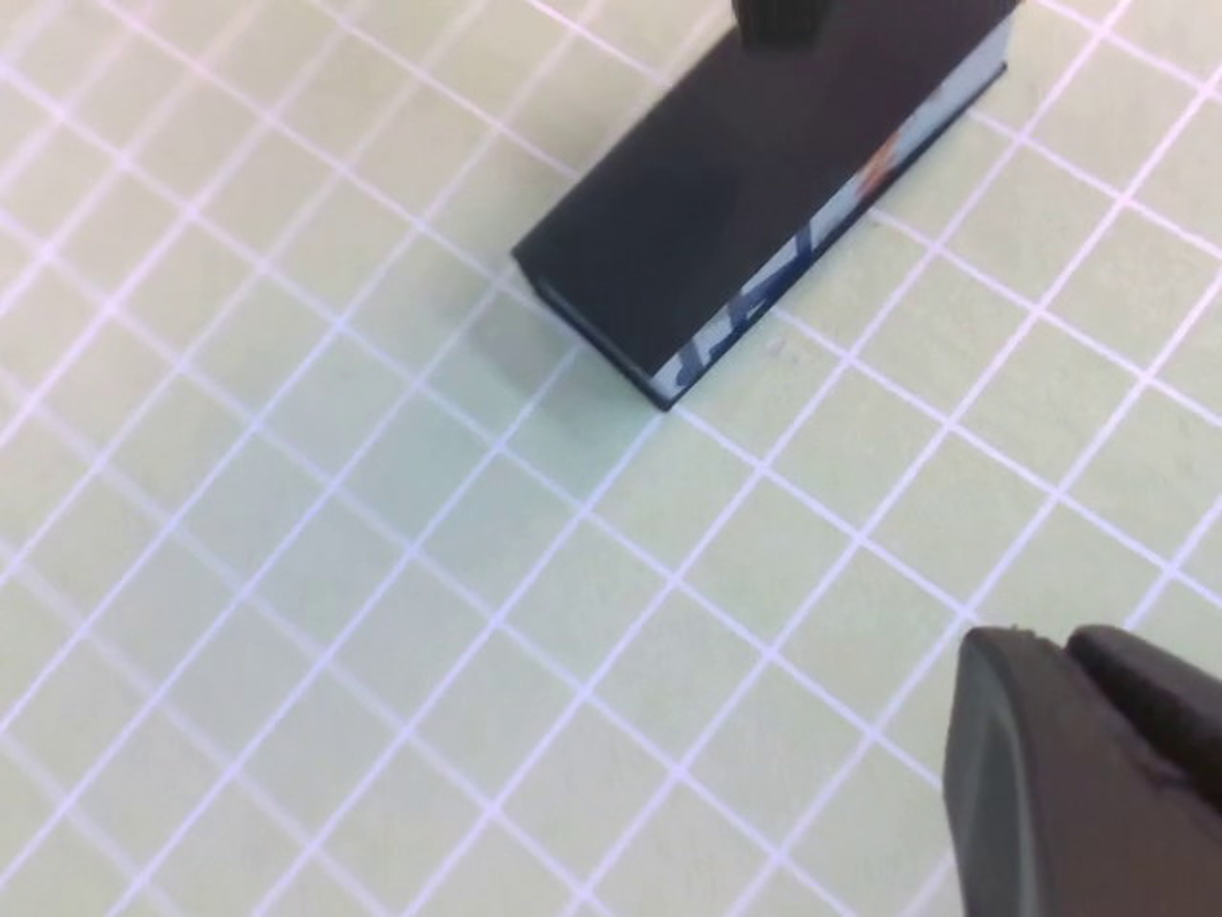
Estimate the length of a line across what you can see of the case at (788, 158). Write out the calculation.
Real size ≈ 7.2 cm
Opposite edges: (694, 66), (852, 221)
Size in the image = √((852 − 694)² + (221 − 66)²) = 221 px
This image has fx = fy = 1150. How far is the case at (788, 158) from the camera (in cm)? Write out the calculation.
Distance from the camera = focal length × real size / size in the image = 1150 × 7.2 / 221 = 37.5 cm
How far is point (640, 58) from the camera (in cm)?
42.4
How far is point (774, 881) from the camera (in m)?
0.349
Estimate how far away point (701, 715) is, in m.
0.365
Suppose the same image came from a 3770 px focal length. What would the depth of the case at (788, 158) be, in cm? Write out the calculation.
Distance from the camera = focal length × real size / size in the image = 3770 × 7.2 / 221 = 122.8 cm
